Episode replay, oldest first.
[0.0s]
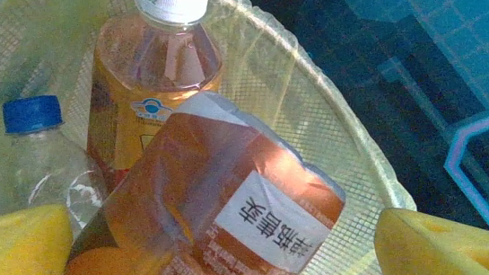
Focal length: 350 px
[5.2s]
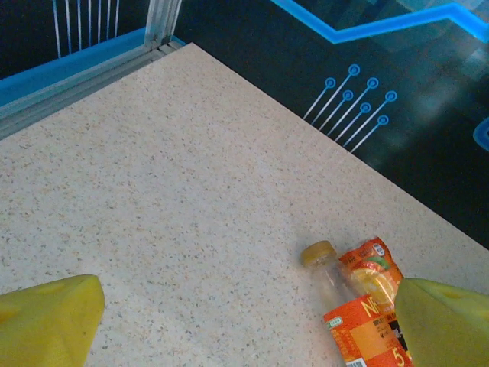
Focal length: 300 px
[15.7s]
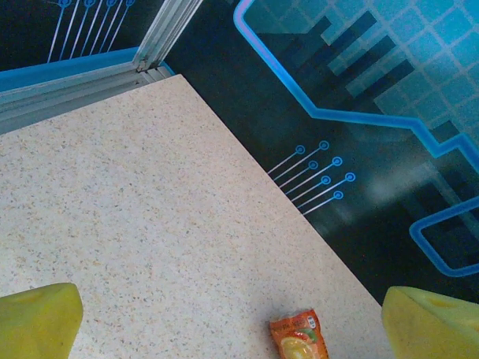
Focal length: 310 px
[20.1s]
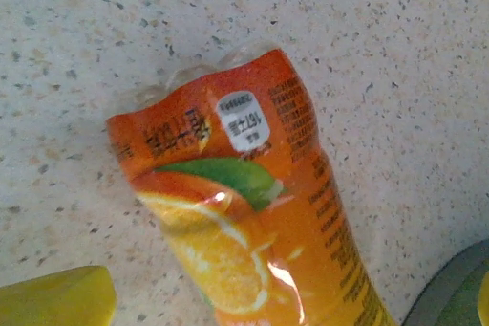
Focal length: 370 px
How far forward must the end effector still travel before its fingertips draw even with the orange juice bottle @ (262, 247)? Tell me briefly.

The orange juice bottle @ (262, 247): 1.2 centimeters.

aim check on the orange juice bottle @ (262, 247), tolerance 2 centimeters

Yep.

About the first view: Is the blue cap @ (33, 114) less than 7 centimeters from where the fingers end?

Nope.

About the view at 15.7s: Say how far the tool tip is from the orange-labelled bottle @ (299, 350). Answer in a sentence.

I'd put it at 34.2 centimeters.

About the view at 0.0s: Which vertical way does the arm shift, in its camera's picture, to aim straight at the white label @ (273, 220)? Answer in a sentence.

It has to go up to point at the white label @ (273, 220).

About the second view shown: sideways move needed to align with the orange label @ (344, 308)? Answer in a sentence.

It comes to 9.9 centimeters to the right.

